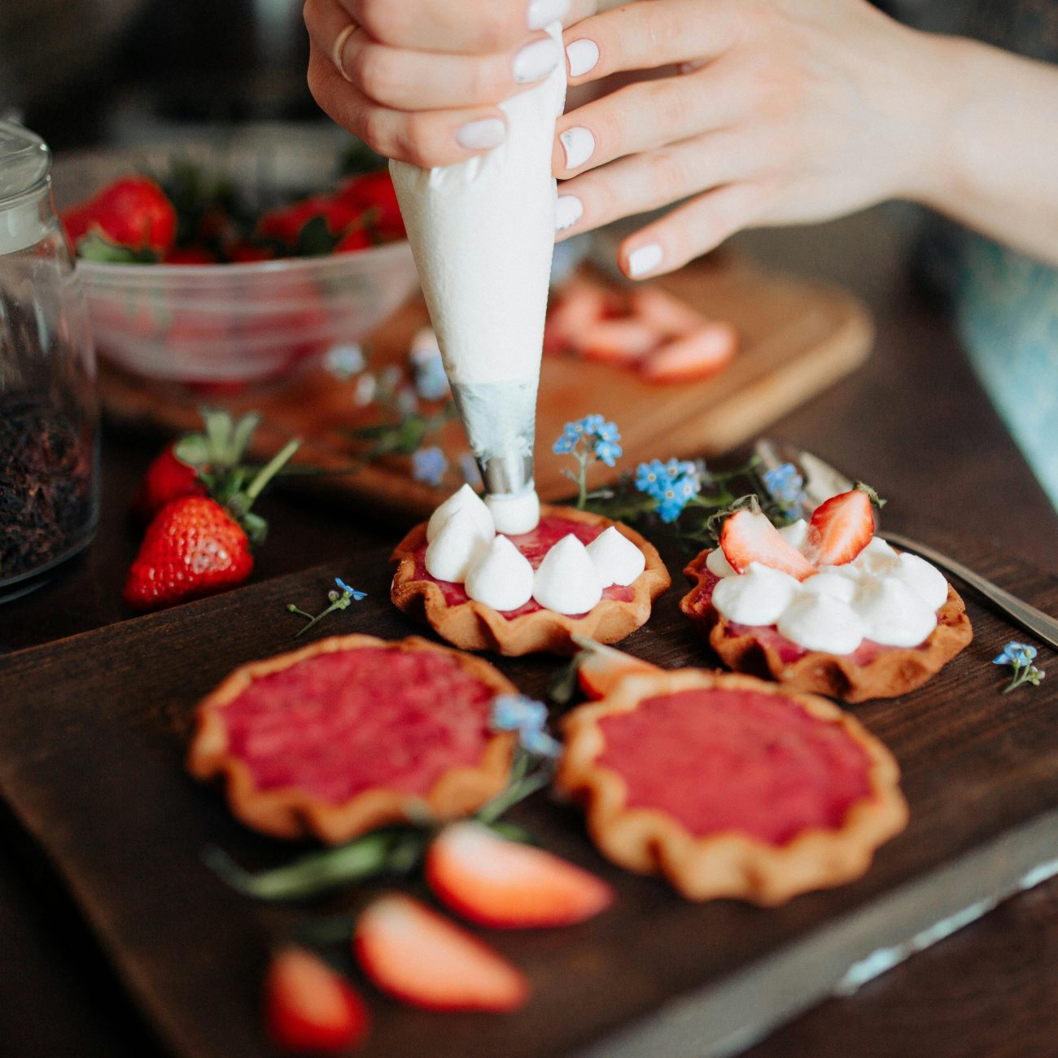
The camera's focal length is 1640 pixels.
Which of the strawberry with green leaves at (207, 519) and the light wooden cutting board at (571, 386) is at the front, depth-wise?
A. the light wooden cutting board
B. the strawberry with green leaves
B

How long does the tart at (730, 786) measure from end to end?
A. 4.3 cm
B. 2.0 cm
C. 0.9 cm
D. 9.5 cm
D

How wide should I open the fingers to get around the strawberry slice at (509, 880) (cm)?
2.2 cm

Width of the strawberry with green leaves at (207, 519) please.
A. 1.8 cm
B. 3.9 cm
B

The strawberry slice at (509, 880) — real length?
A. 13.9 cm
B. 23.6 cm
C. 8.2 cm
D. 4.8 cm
D

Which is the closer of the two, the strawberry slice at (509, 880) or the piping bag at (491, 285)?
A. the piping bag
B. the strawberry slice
B

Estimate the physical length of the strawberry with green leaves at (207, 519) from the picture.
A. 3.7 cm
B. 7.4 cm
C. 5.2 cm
B

